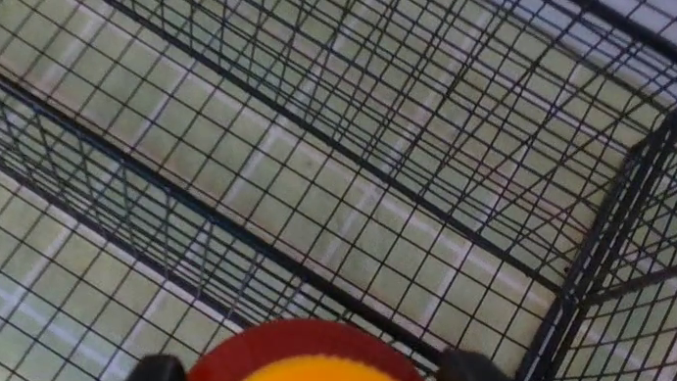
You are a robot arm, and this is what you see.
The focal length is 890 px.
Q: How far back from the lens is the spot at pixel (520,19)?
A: 15.6 inches
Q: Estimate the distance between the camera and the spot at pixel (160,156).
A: 15.3 inches
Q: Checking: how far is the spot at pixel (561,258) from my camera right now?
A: 16.0 inches
